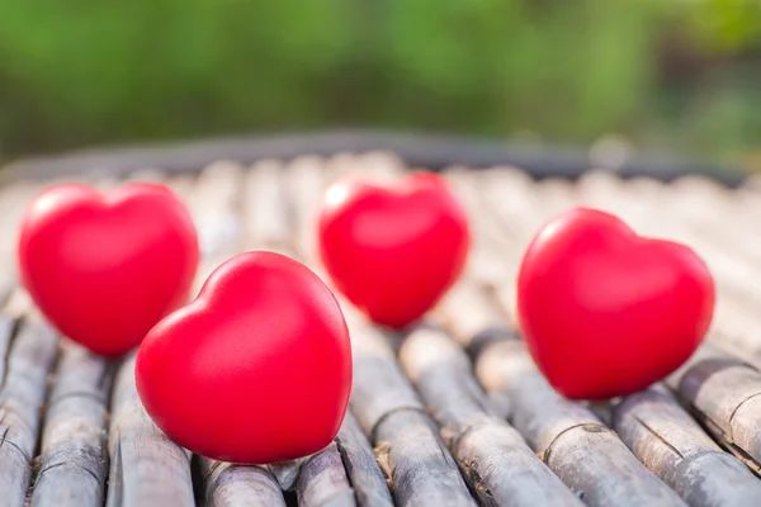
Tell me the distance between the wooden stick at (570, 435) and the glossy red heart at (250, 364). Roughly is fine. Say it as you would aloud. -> Twelve centimetres
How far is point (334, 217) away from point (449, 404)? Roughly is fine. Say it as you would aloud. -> Thirteen centimetres
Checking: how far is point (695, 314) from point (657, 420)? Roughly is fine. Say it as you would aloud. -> Five centimetres
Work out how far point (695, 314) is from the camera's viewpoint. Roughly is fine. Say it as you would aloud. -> Sixty-three centimetres
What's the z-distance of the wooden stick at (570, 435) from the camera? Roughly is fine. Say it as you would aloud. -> Sixty centimetres
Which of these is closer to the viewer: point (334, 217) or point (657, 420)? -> Point (657, 420)
